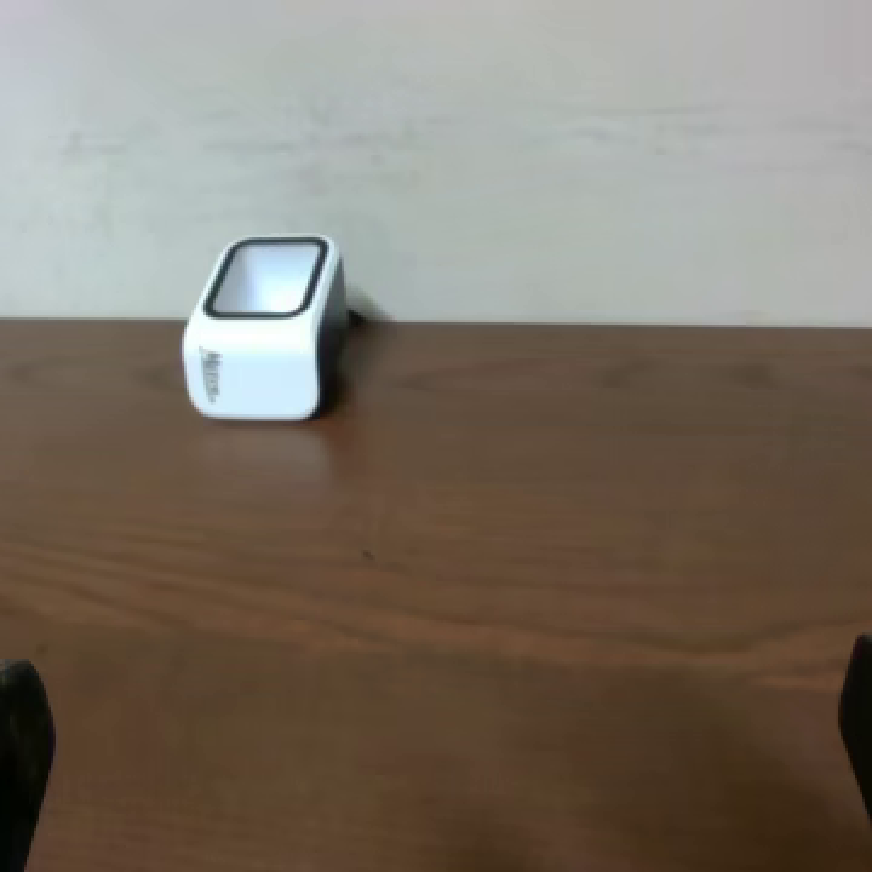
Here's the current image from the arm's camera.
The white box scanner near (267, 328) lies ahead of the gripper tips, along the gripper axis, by 15.1 in.
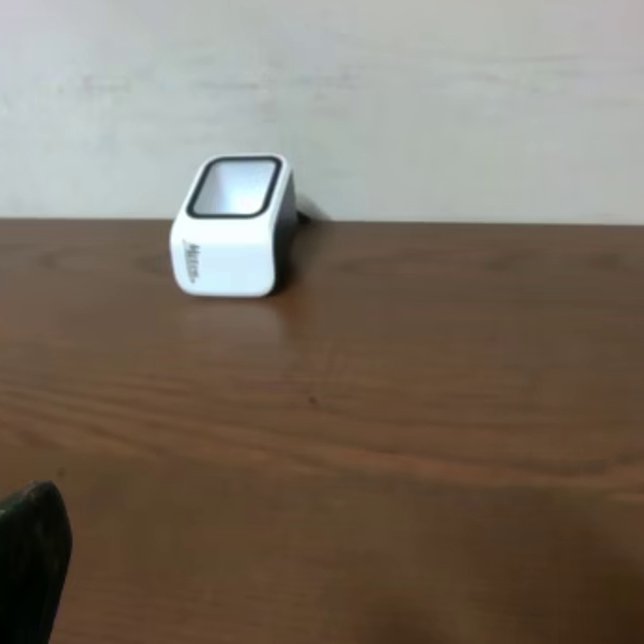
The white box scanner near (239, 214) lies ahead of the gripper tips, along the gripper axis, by 15.6 in.
